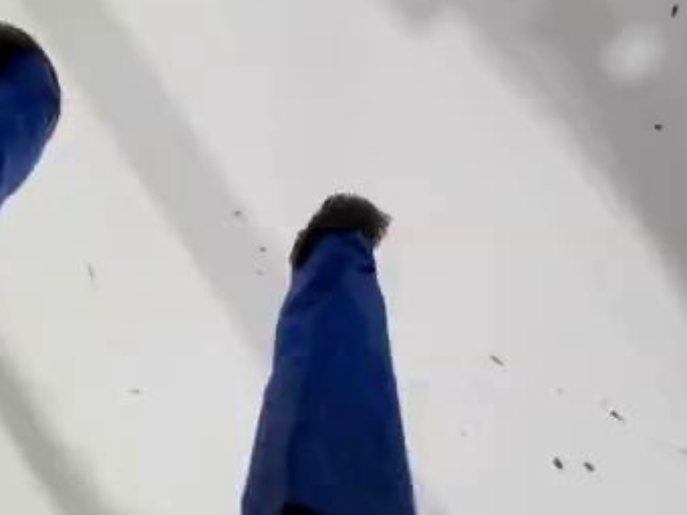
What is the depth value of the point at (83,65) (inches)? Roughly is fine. 12in
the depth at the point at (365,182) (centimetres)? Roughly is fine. 28cm
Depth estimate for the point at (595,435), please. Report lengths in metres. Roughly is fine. 0.28m
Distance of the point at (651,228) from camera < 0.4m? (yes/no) yes
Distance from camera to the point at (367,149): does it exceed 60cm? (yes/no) no
